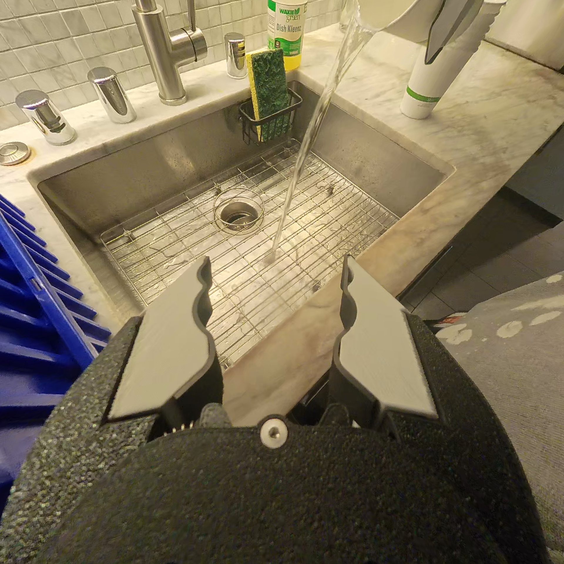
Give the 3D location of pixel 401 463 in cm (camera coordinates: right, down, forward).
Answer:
(2.4, 3.6, 4.7)

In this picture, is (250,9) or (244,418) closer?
(244,418)

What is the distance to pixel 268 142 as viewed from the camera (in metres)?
0.635

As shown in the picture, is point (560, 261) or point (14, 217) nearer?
point (14, 217)

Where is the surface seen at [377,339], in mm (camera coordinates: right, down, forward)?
(32, 19, 80)

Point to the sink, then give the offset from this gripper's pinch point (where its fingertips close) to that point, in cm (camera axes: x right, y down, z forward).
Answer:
(128, 183), offset (-30.4, -18.1, 31.6)

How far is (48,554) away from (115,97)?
0.543 meters

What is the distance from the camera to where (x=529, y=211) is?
1630 millimetres

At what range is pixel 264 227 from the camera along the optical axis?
0.559 meters

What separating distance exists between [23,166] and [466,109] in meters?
0.836

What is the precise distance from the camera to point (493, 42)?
68.3cm

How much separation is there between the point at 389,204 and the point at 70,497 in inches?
25.73

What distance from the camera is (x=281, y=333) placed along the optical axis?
27.3 cm

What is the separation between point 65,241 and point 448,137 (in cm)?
67.2

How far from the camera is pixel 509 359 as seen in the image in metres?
0.146

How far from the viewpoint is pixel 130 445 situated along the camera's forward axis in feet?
0.174

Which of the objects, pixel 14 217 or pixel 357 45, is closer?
pixel 357 45

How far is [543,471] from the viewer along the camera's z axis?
4.67 inches
